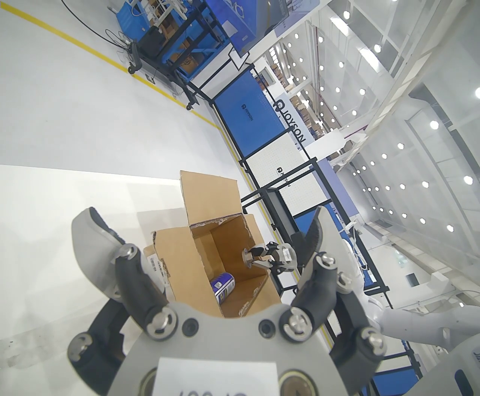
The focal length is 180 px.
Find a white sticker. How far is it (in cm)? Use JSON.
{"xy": [179, 377], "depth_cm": 4.7}
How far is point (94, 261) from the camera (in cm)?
8.0
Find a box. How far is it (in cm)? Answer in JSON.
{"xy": [194, 253], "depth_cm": 35.1}
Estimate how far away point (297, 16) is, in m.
2.743
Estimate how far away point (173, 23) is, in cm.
232.5
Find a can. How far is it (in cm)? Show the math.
Pixel: (224, 284)
Endpoints: (217, 277), (228, 294)
Apparent size = sqrt((228 - 217)^2 + (294 - 277)^2) = 20 px
True size ≈ 5.9 cm
Distance = focal length * true size / apparent size = 180 * 5.9 / 20 = 53.1 cm
